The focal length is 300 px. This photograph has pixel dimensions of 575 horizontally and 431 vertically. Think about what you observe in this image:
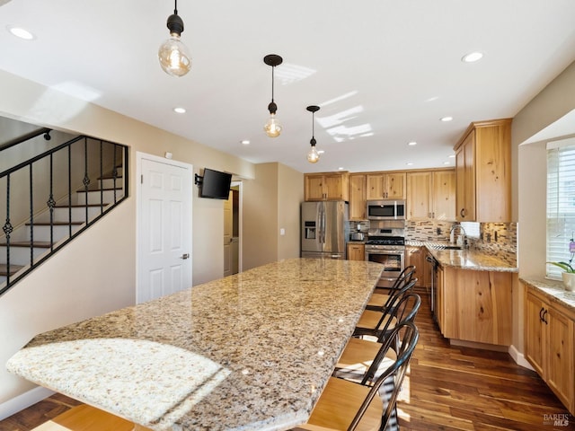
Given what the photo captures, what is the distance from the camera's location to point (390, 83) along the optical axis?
7.00ft

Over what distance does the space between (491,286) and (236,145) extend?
3257 mm

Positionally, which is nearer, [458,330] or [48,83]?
[48,83]

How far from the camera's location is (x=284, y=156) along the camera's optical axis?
4.50 metres

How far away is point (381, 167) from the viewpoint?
5.59 m

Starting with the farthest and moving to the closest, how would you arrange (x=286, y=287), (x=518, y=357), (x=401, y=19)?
(x=518, y=357) → (x=286, y=287) → (x=401, y=19)

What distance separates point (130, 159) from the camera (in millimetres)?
2857

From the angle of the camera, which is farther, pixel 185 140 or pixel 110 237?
pixel 185 140

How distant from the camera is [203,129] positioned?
3.23 meters

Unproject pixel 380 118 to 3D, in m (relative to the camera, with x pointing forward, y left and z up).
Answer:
(2.85, -0.89, 0.94)

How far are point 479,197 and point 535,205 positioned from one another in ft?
1.44

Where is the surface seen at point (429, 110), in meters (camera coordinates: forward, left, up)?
(2.66, -1.28, 0.94)

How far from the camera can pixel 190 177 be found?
11.8 feet

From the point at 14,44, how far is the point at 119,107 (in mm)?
893

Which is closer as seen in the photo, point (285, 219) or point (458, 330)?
point (458, 330)

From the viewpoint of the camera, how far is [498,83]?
2.12 m

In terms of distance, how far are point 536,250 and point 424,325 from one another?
1.57 m

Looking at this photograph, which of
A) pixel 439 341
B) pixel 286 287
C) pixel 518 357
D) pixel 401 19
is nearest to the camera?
pixel 401 19

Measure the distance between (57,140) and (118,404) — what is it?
3.75 meters

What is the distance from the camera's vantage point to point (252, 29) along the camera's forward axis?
1.54 metres

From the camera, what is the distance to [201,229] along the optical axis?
3805mm

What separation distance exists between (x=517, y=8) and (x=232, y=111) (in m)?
2.05

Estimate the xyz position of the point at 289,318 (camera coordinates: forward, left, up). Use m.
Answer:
(1.26, -0.01, -0.44)
